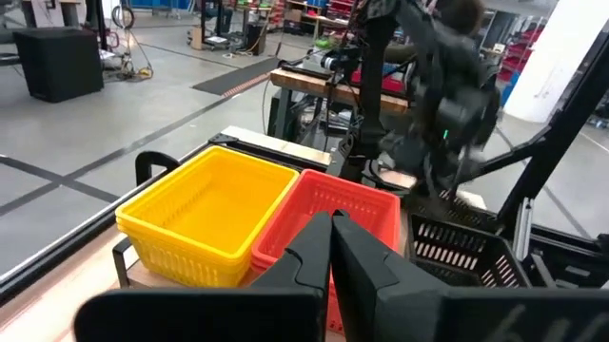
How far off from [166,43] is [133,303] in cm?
629.1

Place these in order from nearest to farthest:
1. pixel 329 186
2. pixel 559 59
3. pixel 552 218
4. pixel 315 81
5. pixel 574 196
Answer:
pixel 329 186, pixel 315 81, pixel 552 218, pixel 574 196, pixel 559 59

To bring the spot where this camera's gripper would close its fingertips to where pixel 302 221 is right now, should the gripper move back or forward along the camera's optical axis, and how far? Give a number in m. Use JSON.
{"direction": "forward", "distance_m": 0.259}

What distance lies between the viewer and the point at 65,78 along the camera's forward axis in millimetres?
2883

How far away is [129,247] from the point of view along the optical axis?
0.272m

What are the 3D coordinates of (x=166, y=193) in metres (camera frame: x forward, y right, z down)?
(0.294, -0.133, 0.019)

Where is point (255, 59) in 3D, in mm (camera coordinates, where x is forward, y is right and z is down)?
(5390, -896, -2006)

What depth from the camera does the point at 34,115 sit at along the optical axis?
2636mm

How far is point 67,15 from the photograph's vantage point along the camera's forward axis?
10.377 feet

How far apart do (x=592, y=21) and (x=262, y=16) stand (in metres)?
4.590

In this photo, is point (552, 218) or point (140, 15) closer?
point (552, 218)

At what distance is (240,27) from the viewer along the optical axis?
5.589m

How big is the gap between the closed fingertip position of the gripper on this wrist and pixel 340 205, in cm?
25.7

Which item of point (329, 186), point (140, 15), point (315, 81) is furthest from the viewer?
point (140, 15)

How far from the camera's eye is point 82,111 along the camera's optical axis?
284.5 centimetres

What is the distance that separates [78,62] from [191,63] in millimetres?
2022

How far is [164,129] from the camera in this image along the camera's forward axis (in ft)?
9.213

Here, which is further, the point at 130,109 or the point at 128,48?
the point at 128,48

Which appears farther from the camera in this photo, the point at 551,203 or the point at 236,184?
the point at 551,203

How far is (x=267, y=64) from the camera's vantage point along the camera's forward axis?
530.2 centimetres

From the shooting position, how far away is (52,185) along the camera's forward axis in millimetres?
1917

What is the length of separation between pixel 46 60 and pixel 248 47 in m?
3.354

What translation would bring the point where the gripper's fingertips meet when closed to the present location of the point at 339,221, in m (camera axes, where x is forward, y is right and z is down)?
(-0.014, 0.000, -0.004)

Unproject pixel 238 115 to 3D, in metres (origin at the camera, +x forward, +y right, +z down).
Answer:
(3.375, -0.747, -0.638)

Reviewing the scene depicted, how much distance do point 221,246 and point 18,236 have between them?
187.5 cm

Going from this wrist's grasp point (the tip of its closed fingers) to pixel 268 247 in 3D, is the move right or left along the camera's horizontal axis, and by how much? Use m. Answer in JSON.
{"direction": "left", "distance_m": 0.043}

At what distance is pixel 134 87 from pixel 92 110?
0.794m
